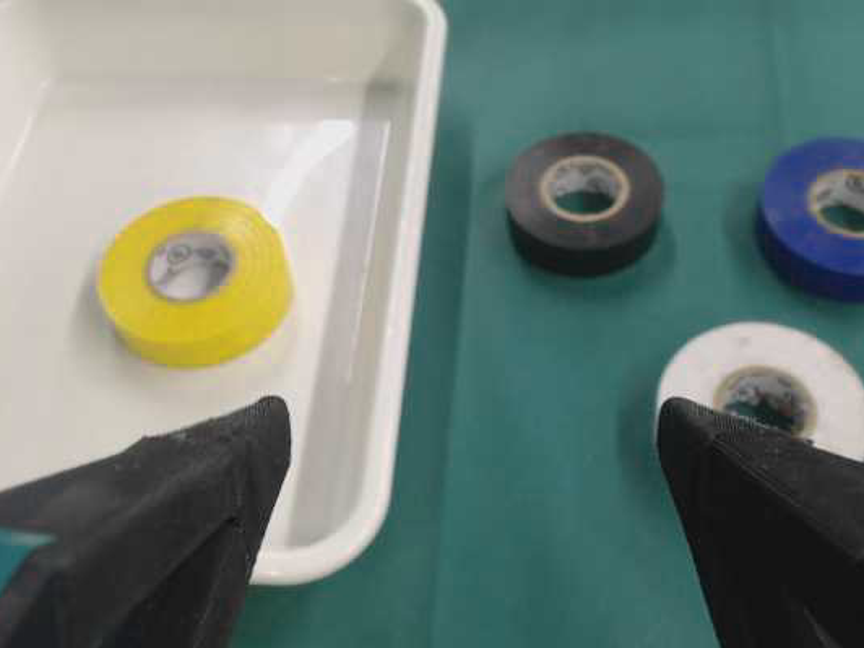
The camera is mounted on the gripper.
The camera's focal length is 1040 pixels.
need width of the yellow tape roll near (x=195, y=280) around 7.2cm
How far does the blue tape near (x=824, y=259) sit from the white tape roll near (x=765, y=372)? around 6.0cm
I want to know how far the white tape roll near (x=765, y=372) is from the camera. around 38.6cm
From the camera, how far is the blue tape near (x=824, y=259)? around 41.1cm
